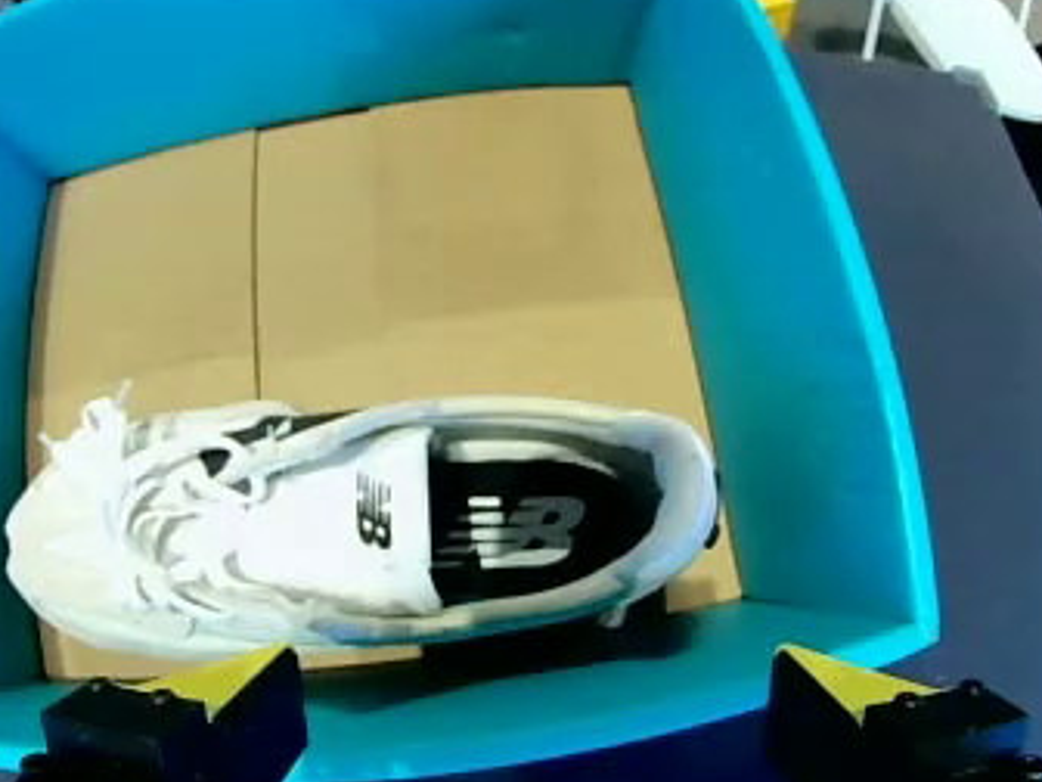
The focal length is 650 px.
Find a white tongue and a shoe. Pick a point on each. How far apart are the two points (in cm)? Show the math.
White tongue: pixel (339, 532), depth ≈ 18.0 cm
Shoe: pixel (420, 522), depth ≈ 17.5 cm
Offset in the image plane ≈ 2.5 cm
Depth offset = 18.0 − 17.5 = 0.5 cm
Distance = √(offset in the image plane² + depth offset²) = √(2.5² + 0.5²) = 2.5 cm
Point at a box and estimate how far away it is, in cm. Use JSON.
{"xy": [345, 10], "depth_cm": 24.8}
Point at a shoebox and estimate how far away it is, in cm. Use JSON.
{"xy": [454, 66], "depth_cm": 30.3}
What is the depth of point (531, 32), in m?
0.286
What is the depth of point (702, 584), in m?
0.286
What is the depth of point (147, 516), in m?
0.191
